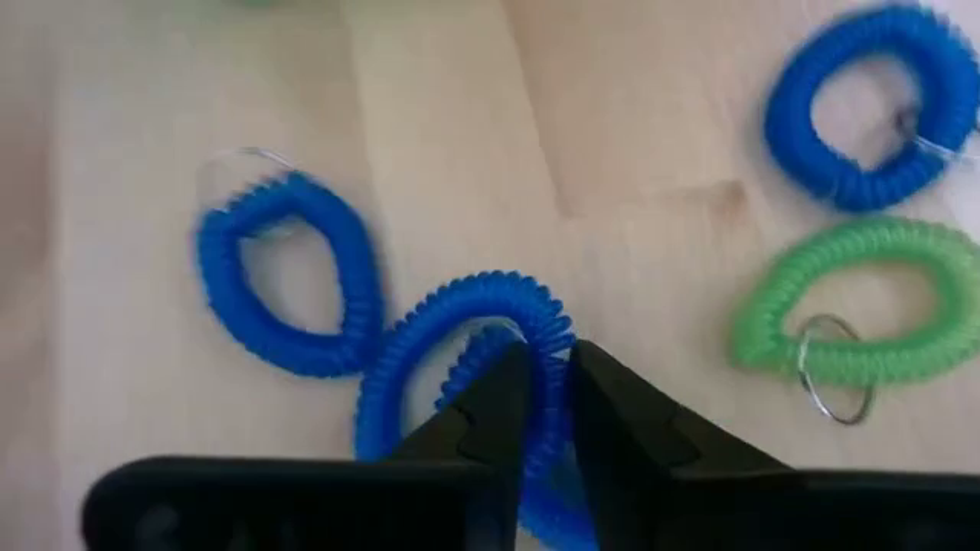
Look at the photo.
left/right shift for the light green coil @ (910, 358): Right 3.2 in.
